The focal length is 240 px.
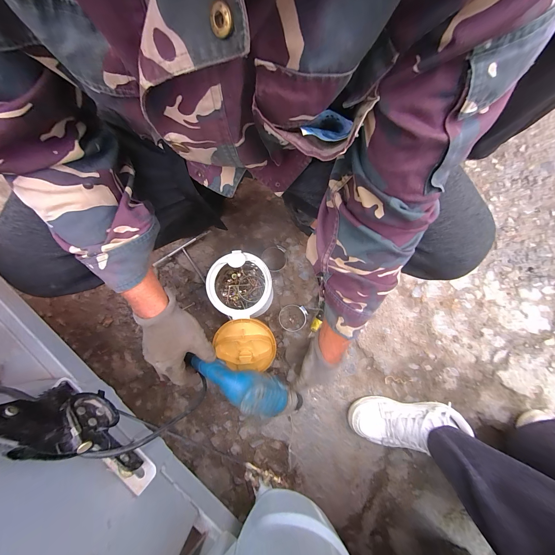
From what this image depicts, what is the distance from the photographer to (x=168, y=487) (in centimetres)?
31.3

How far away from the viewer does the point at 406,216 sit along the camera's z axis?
0.251 m

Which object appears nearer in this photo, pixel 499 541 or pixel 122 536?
pixel 122 536

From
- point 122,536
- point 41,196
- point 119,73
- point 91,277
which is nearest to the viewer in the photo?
point 119,73

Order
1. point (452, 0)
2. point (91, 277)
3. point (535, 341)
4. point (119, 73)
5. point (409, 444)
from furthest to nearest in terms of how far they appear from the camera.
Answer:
1. point (535, 341)
2. point (409, 444)
3. point (91, 277)
4. point (119, 73)
5. point (452, 0)

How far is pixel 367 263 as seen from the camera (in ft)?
1.012

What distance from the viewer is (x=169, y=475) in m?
0.329

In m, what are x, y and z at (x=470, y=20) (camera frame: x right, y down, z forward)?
(0.110, -0.146, 0.137)

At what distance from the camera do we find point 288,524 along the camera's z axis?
8.33 inches

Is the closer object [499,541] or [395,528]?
[499,541]

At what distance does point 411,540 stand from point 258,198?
2.845ft

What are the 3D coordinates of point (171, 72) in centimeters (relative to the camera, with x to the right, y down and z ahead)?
(-6.4, -12.4, 14.5)

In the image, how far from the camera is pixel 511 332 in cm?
59.9

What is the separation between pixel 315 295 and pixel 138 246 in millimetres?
440

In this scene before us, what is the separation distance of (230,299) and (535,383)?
76.3 cm

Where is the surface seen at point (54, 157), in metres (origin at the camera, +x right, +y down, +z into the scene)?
(-0.234, -0.126, 0.253)

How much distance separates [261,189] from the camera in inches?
27.97

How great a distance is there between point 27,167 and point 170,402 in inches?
21.19

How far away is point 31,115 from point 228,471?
687 mm

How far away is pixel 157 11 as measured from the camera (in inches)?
5.06

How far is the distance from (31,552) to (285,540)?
0.206m

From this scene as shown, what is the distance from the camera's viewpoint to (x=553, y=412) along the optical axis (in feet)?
1.829
